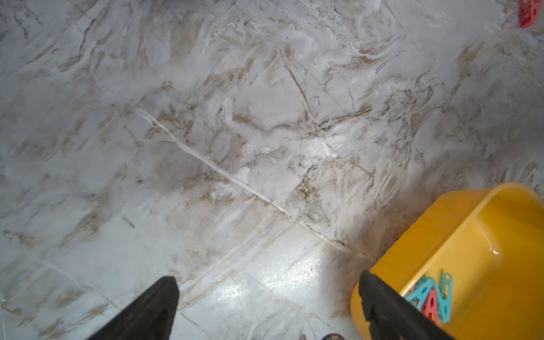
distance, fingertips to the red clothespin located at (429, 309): 0.271m
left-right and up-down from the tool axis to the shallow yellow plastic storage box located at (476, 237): 0.292m to the right; 0.106m down
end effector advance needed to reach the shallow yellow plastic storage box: 0.140m
